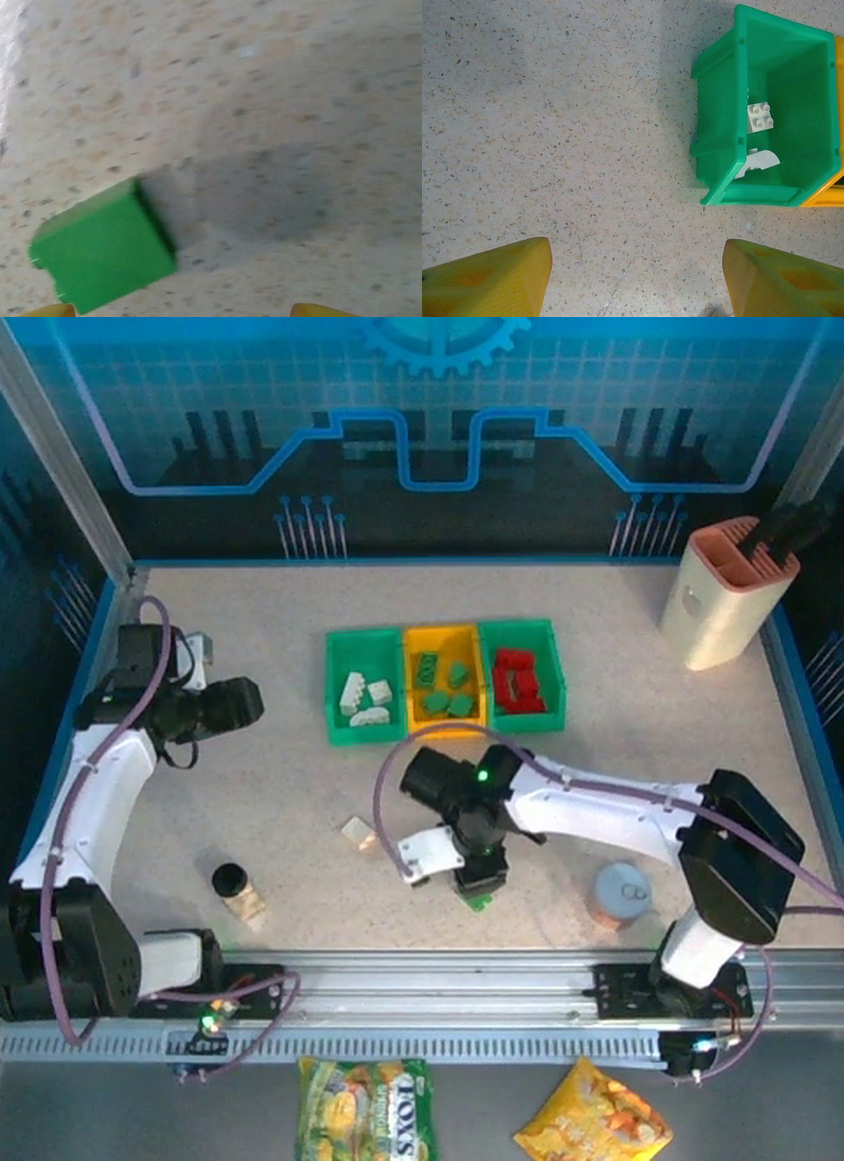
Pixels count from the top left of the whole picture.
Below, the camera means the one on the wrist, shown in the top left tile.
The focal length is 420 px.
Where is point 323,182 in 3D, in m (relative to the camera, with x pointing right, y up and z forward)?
(0.039, -0.008, 0.149)

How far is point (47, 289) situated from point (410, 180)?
13.6cm

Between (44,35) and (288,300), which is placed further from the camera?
(288,300)

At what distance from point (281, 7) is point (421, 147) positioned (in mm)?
68

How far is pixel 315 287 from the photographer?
16.2 cm

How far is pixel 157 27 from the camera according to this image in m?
0.128

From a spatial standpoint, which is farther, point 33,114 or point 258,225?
point 258,225

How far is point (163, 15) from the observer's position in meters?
0.127

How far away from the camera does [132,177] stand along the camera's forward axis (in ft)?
0.463

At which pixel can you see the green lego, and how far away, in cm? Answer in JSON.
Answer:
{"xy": [106, 244], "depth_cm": 13.2}

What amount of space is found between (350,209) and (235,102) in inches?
2.25

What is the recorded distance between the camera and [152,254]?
13.5cm

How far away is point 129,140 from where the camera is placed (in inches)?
5.42

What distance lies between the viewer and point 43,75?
128 millimetres

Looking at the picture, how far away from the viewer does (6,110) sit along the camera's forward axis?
13.0 centimetres

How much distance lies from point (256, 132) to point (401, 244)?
2.77 inches

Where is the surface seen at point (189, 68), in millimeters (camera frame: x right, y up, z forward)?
(-7, 28, 133)
